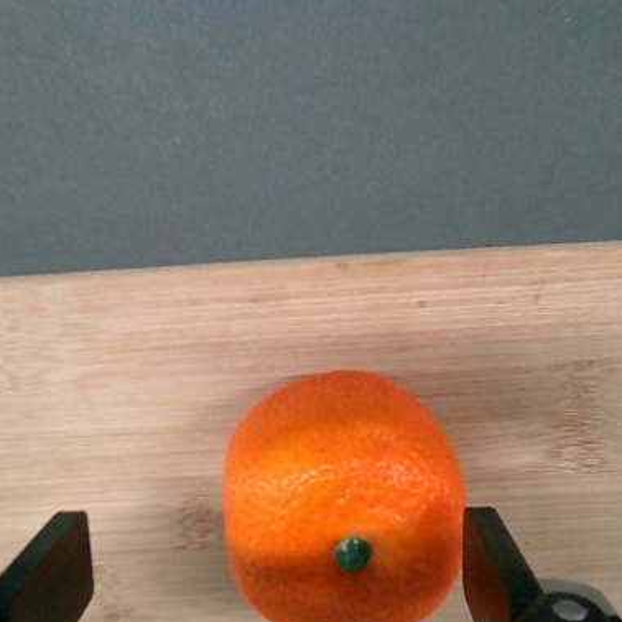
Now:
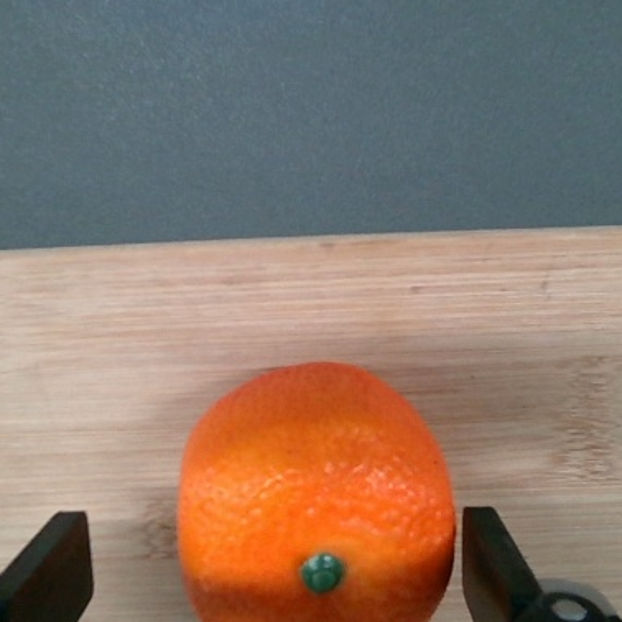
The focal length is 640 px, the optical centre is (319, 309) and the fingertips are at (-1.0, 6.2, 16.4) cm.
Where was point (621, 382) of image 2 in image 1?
[609, 383]
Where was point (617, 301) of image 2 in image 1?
[604, 311]
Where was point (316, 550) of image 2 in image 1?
[347, 535]
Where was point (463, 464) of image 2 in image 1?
[468, 460]
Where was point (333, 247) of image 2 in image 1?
[347, 267]
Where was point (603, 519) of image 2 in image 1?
[595, 507]
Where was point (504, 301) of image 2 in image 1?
[501, 313]
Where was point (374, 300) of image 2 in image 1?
[384, 314]
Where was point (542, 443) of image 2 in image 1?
[539, 439]
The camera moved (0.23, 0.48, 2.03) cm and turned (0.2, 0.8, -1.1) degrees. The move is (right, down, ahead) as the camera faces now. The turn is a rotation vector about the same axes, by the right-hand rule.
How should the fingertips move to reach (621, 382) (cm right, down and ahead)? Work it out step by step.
Match in image 1: (609, 383)
Lens distortion: small
With the camera's turn undone = (609, 383) rotated by (-0.2, -0.8, 1.1) degrees = (597, 390)
Disparity in x = 597 - 621 = -24 px
Pixels from centre = 597 - 319 = 278 px
Depth = (focal length * move right - pixels from centre * move ahead) / disparity = (640 * 0.23 - 278 * 2.03) / (-24) = (147.2 - 564.34) / (-24) = -417.14 / (-24) = 17.4 cm
Right of the camera = (x - centre x) * depth / focal length = (621 - 319) * 17.4 / 640 = 8.2 cm
Down from the camera = (y - centre y) * depth / focal length = (382 - 309) * 17.4 / 640 = 2.0 cm
Offset = (right, down, depth) - fingertips = (8.2, 2.0, 17.4) - (-1.0, 6.2, 16.4) = (9.2, -4.2, 1.0) cm
Between the fingers? no
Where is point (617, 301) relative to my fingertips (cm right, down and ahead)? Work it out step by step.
Match in image 1: (604, 311)
Lens distortion: small
With the camera's turn undone = (604, 311) rotated by (-0.2, -0.8, 1.1) degrees = (593, 319)
Disparity in x = 593 - 617 = -24 px
Pixels from centre = 593 - 319 = 274 px
Depth = (focal length * move right - pixels from centre * move ahead) / disparity = (640 * 0.23 - 274 * 2.03) / (-24) = (147.2 - 556.22) / (-24) = -409.02 / (-24) = 17.0 cm
Right of the camera = (x - centre x) * depth / focal length = (617 - 319) * 17.0 / 640 = 7.9 cm
Down from the camera = (y - centre y) * depth / focal length = (301 - 309) * 17.0 / 640 = -0.2 cm
Offset = (right, down, depth) - fingertips = (7.9, -0.2, 17.0) - (-1.0, 6.2, 16.4) = (8.9, -6.4, 0.6) cm
Between the fingers? no
